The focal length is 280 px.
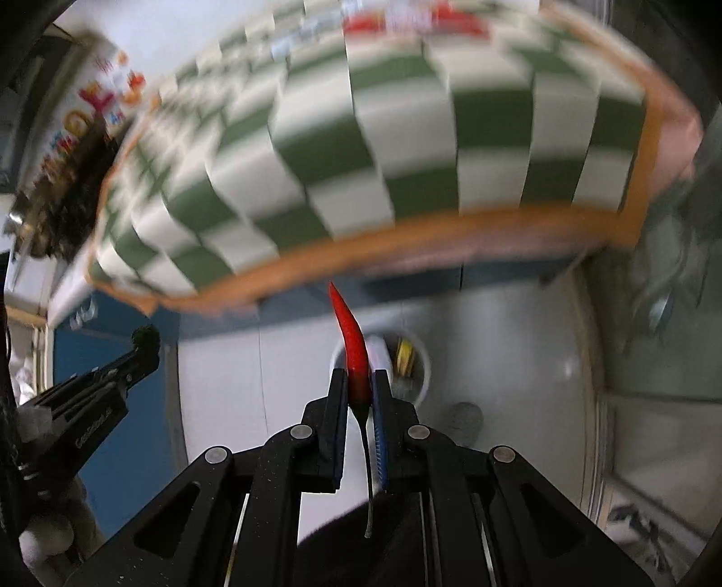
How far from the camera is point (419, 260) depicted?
0.39 m

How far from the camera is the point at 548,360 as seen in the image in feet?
2.48

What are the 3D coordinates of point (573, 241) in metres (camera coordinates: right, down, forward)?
(0.301, -0.090, 0.298)

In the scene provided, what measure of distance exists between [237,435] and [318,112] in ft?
4.07

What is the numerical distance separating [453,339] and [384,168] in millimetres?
746

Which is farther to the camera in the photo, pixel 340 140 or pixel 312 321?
pixel 312 321

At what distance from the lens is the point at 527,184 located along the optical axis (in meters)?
0.24

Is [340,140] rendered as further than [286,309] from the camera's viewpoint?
No

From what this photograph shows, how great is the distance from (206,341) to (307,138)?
4.146 feet

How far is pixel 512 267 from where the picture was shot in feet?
1.98

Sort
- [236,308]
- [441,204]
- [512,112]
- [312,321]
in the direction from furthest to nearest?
[312,321] > [236,308] > [441,204] > [512,112]

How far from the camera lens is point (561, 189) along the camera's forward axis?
0.783 feet

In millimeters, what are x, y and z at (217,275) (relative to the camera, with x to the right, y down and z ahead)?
(-203, -44, 365)

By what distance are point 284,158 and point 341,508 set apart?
1099 millimetres

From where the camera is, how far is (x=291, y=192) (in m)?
0.25

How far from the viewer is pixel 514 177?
0.23 metres

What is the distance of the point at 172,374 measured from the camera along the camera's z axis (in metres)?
1.20
